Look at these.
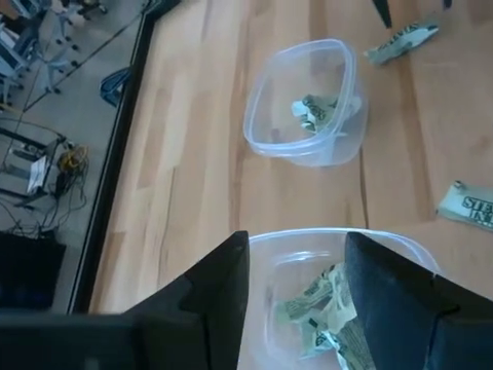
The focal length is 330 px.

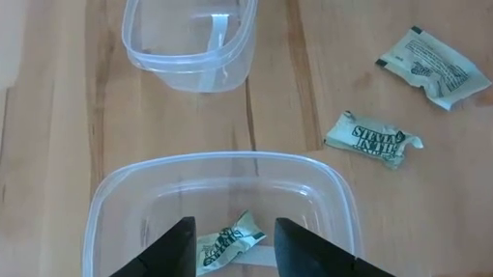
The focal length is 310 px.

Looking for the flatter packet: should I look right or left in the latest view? right
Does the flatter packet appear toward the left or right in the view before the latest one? right
